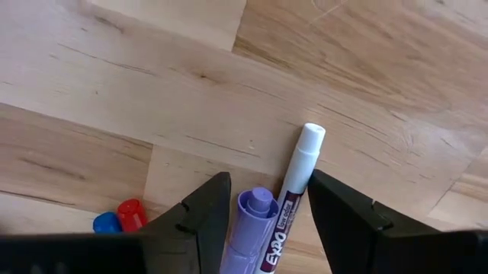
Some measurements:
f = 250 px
Query: Suppose you stand behind the camera facing the same way. Which shoulder, left or right, is the red marker at [131, 212] farther from?
Result: Right.
Query: If you cut the photo vertically between the purple marker at [256, 202] and the red marker at [131, 212], would the red marker at [131, 212] be on the right-hand piece?
Result: No.
